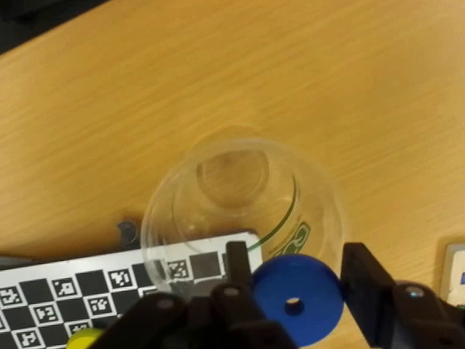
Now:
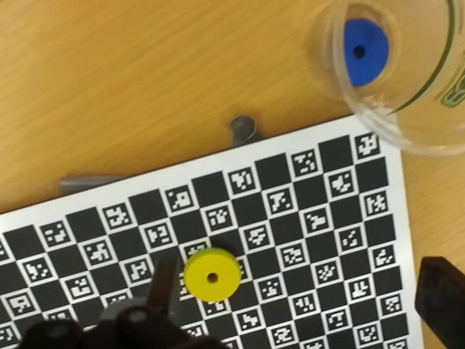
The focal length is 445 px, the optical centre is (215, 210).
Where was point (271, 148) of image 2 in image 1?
[146, 255]
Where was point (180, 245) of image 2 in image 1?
[65, 323]
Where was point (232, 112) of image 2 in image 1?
[116, 220]
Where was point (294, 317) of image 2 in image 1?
out of view
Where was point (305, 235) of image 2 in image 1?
hidden
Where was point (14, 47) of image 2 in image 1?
out of view
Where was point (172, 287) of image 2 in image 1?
on the gripper
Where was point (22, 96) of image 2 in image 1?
out of view
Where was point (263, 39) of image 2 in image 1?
[145, 164]
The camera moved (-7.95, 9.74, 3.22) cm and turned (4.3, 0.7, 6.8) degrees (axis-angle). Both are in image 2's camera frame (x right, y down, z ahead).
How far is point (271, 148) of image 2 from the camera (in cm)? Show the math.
Match in image 1: (146, 255)
Lens distortion: small
With the camera's turn undone = (146, 255) rotated by (-4.3, -0.7, -6.8) degrees = (148, 297)
Shift in y = 297 - 148 = 149 px
Pixels from centre = 297 - 210 = 87 px
Depth = (focal length · move down - pixels from centre · move ahead) / shift = (445 · 9.74 - 87 · 3.22) / 149 = (4334.3 - 280.14) / 149 = 4054.16 / 149 = 27.2 cm
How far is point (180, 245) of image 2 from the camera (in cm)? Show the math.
Match in image 1: (65, 323)
Lens distortion: small
With the camera's turn undone = (65, 323) rotated by (-4.3, -0.7, -6.8) degrees = (72, 378)
Shift in y = 378 - 245 = 133 px
Pixels from centre = 378 - 210 = 168 px
Depth = (focal length · move down - pixels from centre · move ahead) / shift = (445 · 9.74 - 168 · 3.22) / 133 = (4334.3 - 540.96) / 133 = 3793.34 / 133 = 28.5 cm
